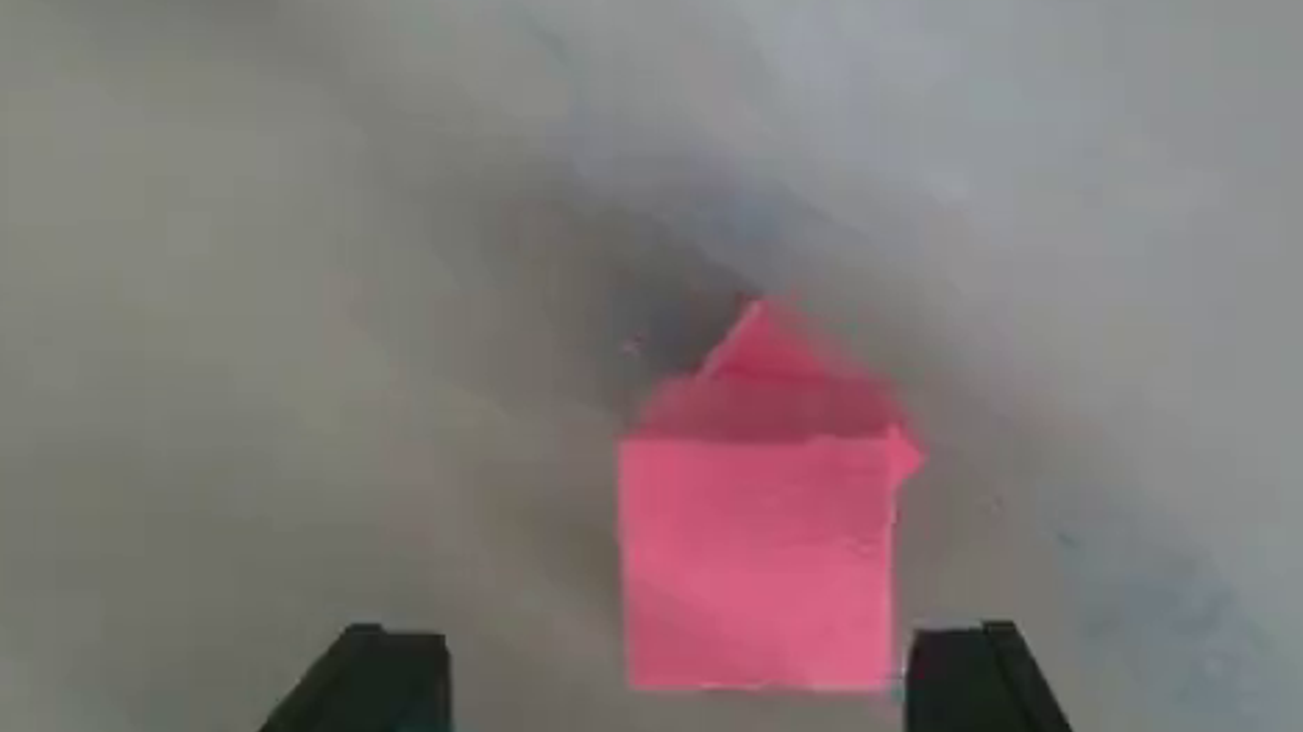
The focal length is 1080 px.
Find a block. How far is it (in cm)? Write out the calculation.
Location: (764, 535)
Edges: (618, 494), (897, 498)
Size in pixels = √((897 − 618)² + (498 − 494)²) = 279 px
Physical size ≈ 6.2 cm
Depth = focal length × physical size / size in pixels = 1080 × 6.2 / 279 = 24.0 cm
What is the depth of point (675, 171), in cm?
35.0
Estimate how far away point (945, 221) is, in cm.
34.9
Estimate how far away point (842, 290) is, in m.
0.35
